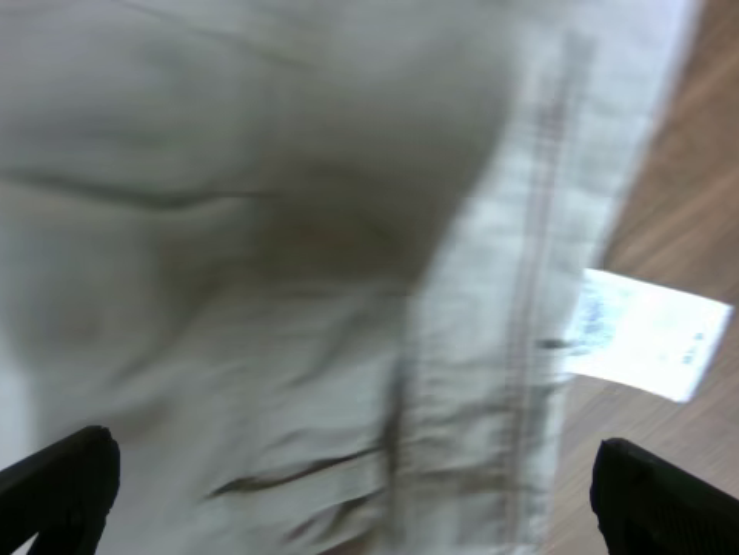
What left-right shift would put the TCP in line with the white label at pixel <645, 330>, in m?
0.115 m right

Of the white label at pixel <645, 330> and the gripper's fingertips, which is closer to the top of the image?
the white label at pixel <645, 330>

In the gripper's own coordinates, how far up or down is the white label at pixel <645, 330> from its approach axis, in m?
0.034 m down

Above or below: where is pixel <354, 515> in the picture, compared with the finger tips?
below

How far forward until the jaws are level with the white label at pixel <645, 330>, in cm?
about 9.9 cm

